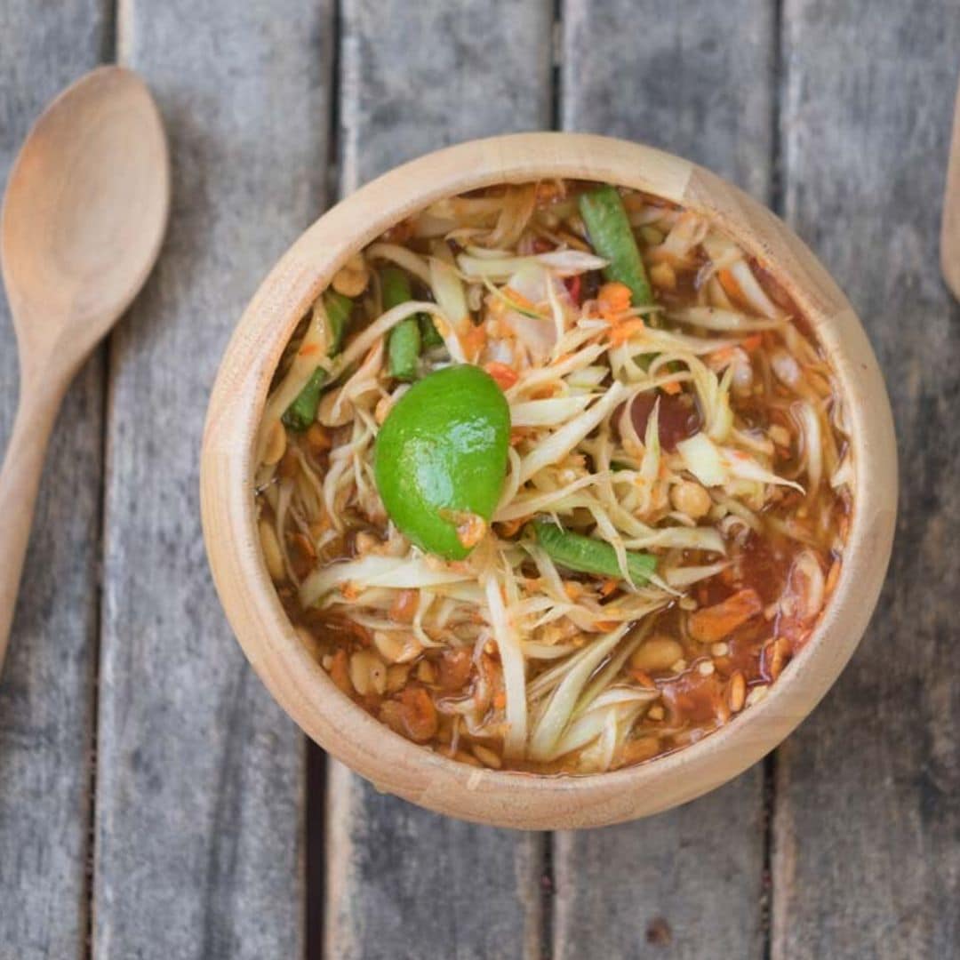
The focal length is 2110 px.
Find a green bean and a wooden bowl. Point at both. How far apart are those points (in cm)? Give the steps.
Green bean: pixel (319, 375), depth: about 50.5 cm
Wooden bowl: pixel (263, 599), depth: about 48.1 cm
Gap across the image: about 5.3 cm
Depth gap = 50.5 - 48.1 = 2.4 cm
Total distance = sqrt(gap across the image^2 + depth gap^2) = sqrt(5.3^2 + 2.4^2) = 5.8 cm
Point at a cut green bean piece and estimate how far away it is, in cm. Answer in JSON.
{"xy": [589, 554], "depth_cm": 50.2}
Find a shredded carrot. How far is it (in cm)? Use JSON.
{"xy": [724, 616], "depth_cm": 50.9}
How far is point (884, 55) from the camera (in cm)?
58.7
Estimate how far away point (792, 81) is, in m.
0.588
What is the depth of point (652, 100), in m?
0.585
